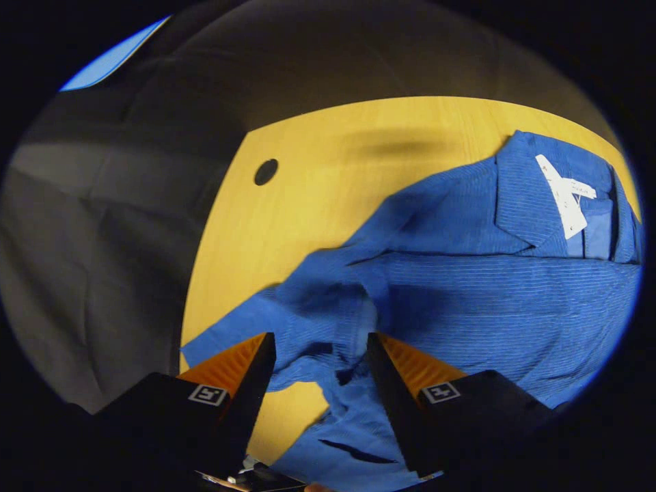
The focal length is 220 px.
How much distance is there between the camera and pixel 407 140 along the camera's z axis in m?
0.223

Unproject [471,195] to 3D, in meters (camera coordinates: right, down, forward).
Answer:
(0.137, -0.055, 0.169)

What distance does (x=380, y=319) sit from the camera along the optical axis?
6.87 inches

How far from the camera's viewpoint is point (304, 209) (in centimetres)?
27.5

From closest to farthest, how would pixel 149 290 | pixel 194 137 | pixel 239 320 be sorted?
pixel 239 320, pixel 194 137, pixel 149 290

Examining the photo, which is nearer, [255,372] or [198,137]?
[255,372]

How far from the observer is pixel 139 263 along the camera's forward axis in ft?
1.757

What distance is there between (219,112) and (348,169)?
296 mm

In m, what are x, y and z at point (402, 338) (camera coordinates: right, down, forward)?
(0.066, 0.089, 0.166)

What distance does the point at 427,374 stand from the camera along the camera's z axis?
7.9 cm

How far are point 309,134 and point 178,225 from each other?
1.875ft

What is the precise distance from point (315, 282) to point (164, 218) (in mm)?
650

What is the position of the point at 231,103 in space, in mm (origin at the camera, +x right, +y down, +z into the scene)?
(-167, -299, 288)

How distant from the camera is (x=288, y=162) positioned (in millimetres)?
315

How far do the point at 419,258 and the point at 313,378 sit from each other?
176 millimetres

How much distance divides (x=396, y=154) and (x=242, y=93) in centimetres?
28.8

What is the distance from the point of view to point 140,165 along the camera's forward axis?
346 mm

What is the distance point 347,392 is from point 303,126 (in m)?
0.432

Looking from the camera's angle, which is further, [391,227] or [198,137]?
[198,137]

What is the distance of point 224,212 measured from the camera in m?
0.377

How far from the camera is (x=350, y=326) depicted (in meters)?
0.183

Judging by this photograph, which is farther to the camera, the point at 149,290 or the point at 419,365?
the point at 149,290

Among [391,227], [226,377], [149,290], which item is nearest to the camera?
[226,377]
